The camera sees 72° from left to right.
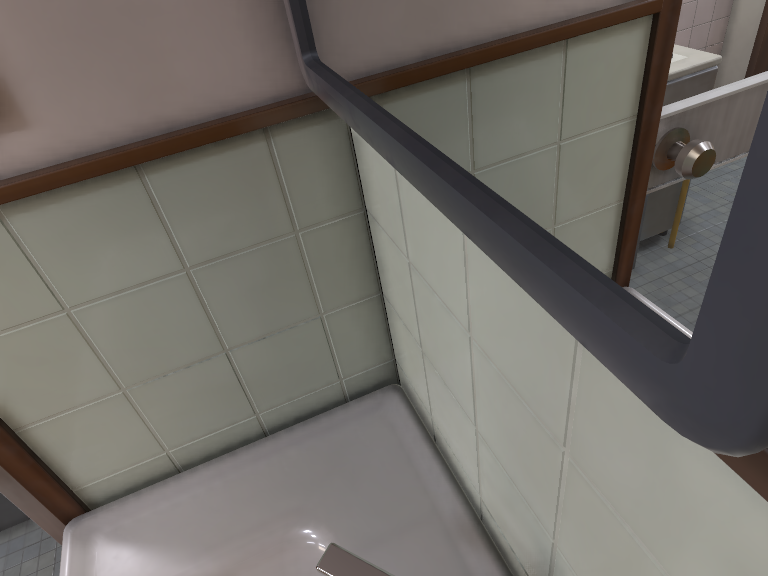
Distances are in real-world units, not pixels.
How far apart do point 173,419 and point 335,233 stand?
278mm

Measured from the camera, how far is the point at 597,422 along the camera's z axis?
0.810 ft

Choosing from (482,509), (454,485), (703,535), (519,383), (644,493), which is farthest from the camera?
(454,485)

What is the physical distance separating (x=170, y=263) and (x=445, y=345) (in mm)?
261

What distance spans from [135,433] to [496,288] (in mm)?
462

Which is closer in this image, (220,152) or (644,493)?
(644,493)

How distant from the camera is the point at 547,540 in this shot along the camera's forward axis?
37.1 centimetres

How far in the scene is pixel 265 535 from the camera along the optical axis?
21.93 inches

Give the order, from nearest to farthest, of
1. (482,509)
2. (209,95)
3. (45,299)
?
(209,95)
(45,299)
(482,509)

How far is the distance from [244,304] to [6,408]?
240 millimetres

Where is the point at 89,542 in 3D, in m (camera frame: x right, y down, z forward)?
(-0.324, 0.280, 0.578)

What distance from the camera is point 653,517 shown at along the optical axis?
0.757ft

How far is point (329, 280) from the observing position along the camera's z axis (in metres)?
0.56

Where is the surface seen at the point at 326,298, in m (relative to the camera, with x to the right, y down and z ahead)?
(-0.063, 0.011, 0.573)

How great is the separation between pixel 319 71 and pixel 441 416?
34.8 cm

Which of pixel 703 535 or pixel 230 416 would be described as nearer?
pixel 703 535

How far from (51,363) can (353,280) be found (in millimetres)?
300

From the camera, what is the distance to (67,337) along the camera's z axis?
48.3cm

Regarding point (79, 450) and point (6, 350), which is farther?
point (79, 450)

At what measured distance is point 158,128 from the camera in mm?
421

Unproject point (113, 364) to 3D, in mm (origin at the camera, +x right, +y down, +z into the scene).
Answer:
(-266, 75, 517)

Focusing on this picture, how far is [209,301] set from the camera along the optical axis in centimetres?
51.9

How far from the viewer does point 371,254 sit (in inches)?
22.19
